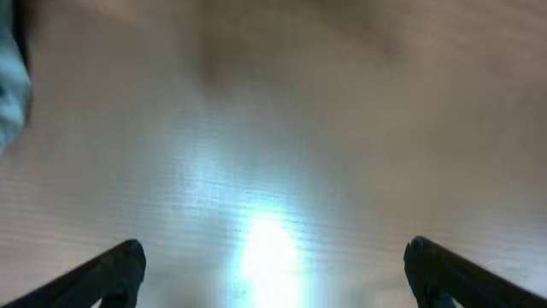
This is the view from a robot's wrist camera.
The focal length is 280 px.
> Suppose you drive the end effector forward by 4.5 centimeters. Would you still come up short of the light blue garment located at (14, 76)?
Yes
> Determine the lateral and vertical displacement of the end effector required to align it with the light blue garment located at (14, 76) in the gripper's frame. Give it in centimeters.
Left: 16.4 centimeters and up: 4.0 centimeters
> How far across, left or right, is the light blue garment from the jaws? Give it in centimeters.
Left: 16.4 centimeters
